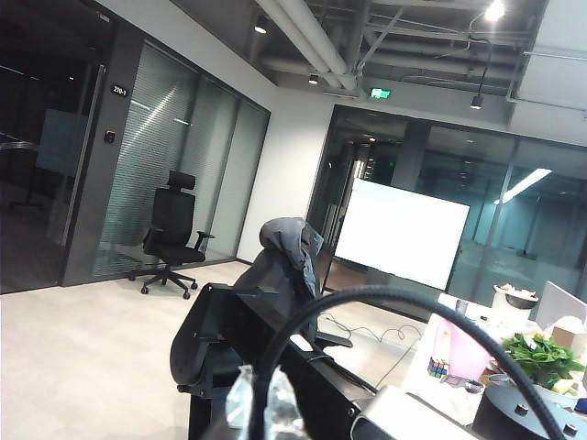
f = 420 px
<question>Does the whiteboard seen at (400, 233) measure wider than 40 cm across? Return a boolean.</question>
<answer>true</answer>
